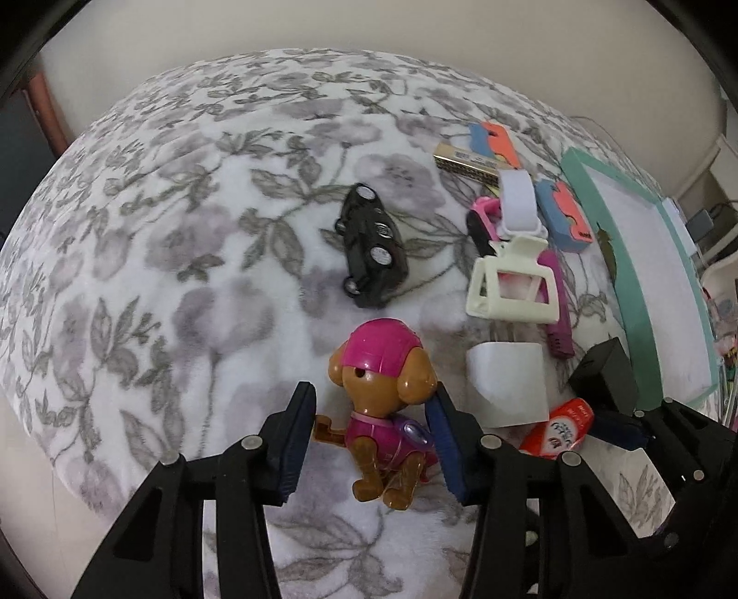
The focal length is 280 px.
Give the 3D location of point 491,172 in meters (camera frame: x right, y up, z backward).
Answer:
(0.094, 0.110, -0.180)

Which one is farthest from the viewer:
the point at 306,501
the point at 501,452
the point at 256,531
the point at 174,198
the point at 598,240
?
the point at 598,240

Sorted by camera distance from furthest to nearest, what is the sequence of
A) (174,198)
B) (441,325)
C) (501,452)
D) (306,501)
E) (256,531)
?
(174,198) > (441,325) > (306,501) > (501,452) > (256,531)

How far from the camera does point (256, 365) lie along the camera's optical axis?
140 millimetres

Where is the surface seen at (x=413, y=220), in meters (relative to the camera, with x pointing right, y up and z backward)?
(0.032, 0.066, -0.185)

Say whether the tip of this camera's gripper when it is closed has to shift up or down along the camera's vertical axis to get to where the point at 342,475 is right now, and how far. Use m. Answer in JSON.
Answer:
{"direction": "down", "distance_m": 0.043}

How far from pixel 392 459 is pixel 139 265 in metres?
0.208

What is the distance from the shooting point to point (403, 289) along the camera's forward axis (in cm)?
16.4

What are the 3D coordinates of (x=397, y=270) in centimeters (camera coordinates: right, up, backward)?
(1.5, 2.3, -13.7)

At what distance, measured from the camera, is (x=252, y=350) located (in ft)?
0.466

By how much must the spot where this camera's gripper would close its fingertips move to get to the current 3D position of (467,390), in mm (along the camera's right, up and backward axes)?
(53, -4, -9)

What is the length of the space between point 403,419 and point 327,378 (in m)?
0.046

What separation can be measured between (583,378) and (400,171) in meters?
0.200

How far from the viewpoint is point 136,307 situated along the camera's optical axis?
14.4 cm

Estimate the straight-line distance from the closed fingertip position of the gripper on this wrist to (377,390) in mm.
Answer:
25

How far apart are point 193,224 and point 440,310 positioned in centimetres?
18.1

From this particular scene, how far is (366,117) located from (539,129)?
24.9cm

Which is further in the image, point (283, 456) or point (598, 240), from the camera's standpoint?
point (598, 240)

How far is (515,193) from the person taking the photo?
135 mm

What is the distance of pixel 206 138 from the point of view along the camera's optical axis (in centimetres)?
21.0

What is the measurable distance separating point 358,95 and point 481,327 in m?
0.285

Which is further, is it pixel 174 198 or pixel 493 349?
pixel 174 198

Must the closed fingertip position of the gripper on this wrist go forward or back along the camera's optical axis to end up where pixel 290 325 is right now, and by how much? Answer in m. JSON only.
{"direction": "forward", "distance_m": 0.019}

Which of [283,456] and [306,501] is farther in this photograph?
[306,501]

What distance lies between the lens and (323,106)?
237mm

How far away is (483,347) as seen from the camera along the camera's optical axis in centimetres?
13.1

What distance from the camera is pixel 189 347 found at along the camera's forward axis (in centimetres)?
13.9
